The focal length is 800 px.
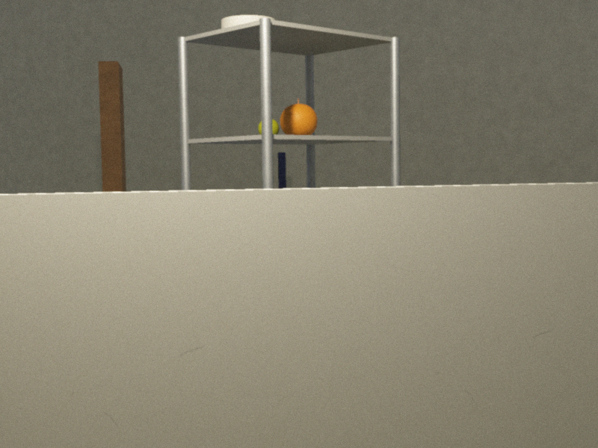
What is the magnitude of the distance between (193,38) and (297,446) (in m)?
0.82

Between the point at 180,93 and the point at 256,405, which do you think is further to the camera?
the point at 180,93

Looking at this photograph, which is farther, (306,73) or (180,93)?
(306,73)

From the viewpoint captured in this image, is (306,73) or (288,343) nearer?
(288,343)

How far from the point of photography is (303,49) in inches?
61.28

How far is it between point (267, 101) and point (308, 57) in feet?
1.33

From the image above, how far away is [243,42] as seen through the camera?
1461 millimetres

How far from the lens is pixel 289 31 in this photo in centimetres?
134.7

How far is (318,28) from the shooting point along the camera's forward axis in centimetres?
134.4

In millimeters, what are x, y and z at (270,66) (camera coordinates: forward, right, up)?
(1265, -46, 251)

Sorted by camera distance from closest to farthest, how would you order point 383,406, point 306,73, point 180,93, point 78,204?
point 78,204, point 383,406, point 180,93, point 306,73

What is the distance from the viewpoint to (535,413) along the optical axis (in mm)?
880

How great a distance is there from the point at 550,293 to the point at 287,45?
31.67 inches

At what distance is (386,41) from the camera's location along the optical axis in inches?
57.85

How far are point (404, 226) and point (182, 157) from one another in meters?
0.69

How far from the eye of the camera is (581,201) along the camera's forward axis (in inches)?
34.26

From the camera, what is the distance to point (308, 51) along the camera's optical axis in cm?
158.8

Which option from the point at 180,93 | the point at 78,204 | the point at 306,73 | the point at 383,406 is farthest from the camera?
the point at 306,73

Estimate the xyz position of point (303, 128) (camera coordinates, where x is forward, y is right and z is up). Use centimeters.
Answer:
(146.8, 0.9, 17.5)

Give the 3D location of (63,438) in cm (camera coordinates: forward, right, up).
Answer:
(80.6, -23.8, -21.7)

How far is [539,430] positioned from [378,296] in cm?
24.0

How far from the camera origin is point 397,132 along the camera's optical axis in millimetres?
1479

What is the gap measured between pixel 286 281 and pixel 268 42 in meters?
0.56
